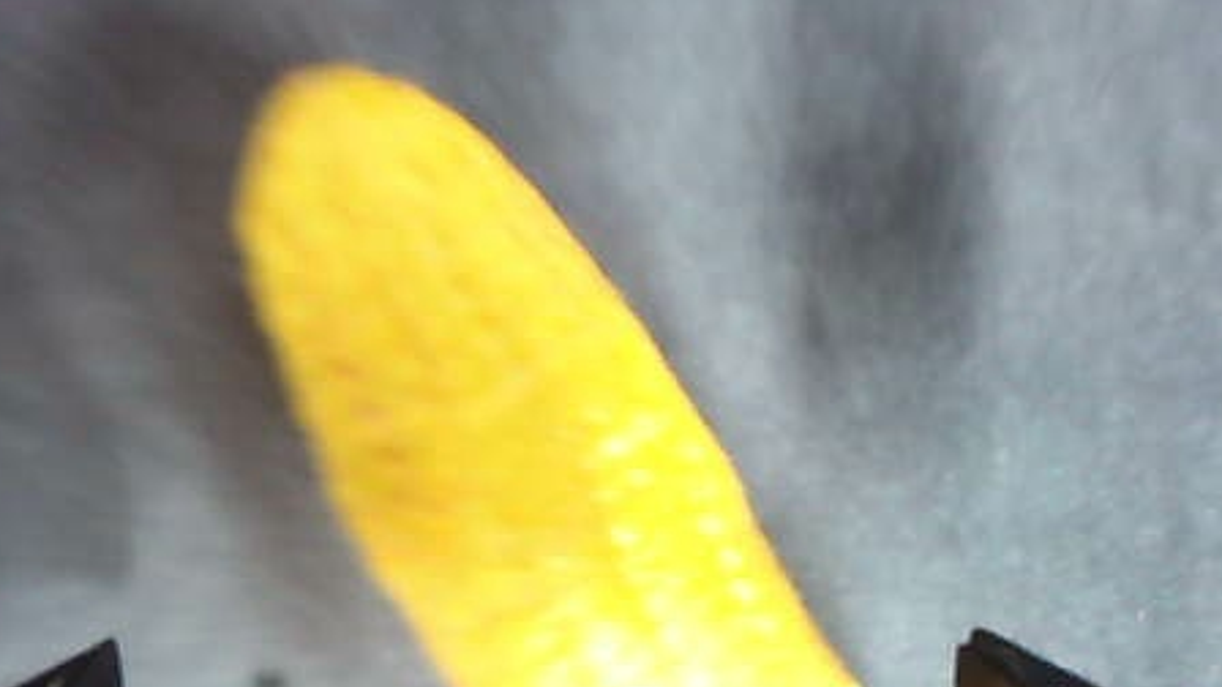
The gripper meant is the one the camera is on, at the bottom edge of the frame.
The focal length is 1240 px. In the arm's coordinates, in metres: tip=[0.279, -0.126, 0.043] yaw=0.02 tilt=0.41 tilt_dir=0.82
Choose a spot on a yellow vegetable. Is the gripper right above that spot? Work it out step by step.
Yellow vegetable: at (533, 486)
Where the gripper would land: (543, 677)
Offset right in the image: about -0.005 m
Offset up in the image: about 0.022 m
Image right, in the arm's axes = (cos(yaw), sin(yaw)) = (cos(0.02), sin(0.02)) = (1.000, 0.020)
Image up, in the arm's axes = (-sin(yaw), cos(yaw)) = (-0.020, 1.000)
Move = offset right * image right + offset up * image up = -0.005 * (1.000, 0.020) + 0.022 * (-0.020, 1.000) = (-0.005, 0.022) m
Target = tip + move = (0.279, -0.126) + (-0.005, 0.022) = (0.274, -0.104) m
Distance to move = sqrt((-0.005)^2 + 0.022^2) = 0.023 m
Lined up (within 0.02 m)? 0.023 >= 0.02, so no
